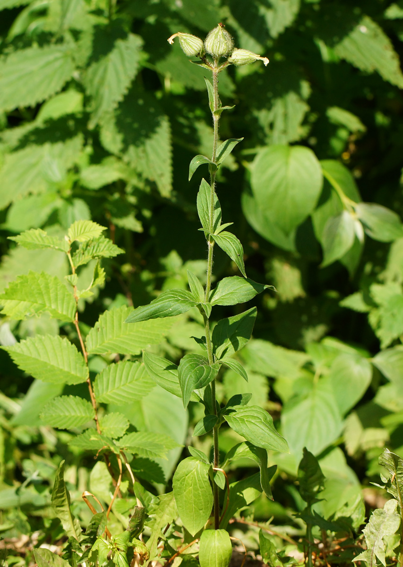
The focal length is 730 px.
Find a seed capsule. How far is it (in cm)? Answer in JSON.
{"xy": [245, 57], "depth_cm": 44.0}
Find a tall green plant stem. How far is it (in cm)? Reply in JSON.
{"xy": [207, 283], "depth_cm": 45.8}
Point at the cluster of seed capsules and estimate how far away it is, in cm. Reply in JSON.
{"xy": [215, 46], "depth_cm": 43.7}
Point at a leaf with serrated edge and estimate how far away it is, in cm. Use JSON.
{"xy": [124, 332], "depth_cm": 53.5}
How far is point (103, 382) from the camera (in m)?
0.536
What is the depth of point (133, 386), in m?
0.531
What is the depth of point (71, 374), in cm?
52.9
